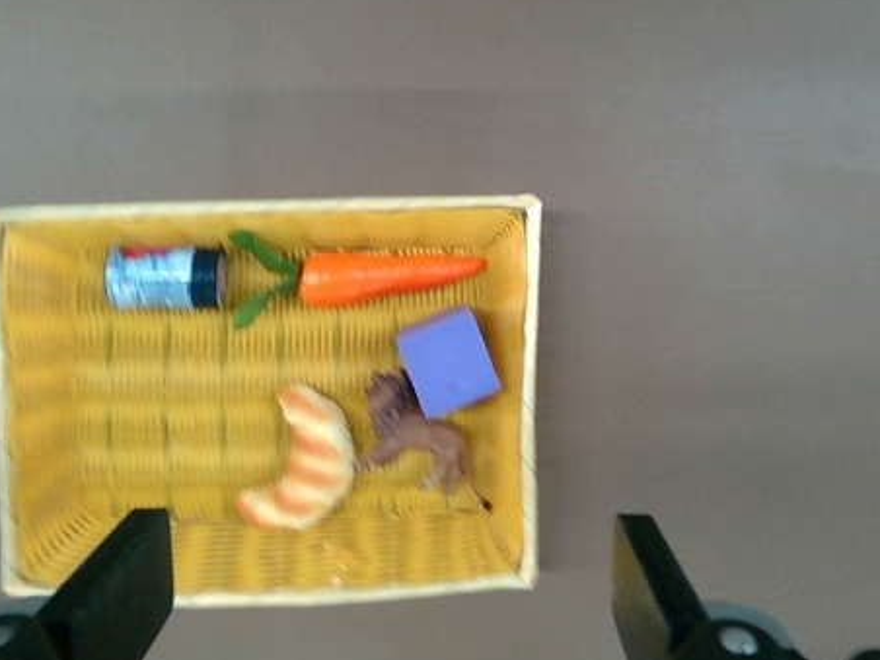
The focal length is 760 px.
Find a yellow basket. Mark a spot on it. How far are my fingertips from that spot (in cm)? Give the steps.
Where the fingertips would meet: pixel (401, 530), depth ≈ 16.4 cm
Yellow basket: pixel (127, 409), depth ≈ 59.8 cm
Forward = object depth - fingertip depth = 59.8 - 16.4 = 43.4 cm
Right of the fingertips ≈ -24.7 cm
Down from the fingertips ≈ 6.3 cm
Straight-line distance = √(forward² + right² + down²) = √(43.4² + (-24.7)² + 6.3²) = 50.3 cm
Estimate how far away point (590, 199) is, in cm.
61.1
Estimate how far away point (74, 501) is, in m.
0.595
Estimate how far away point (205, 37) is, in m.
0.587
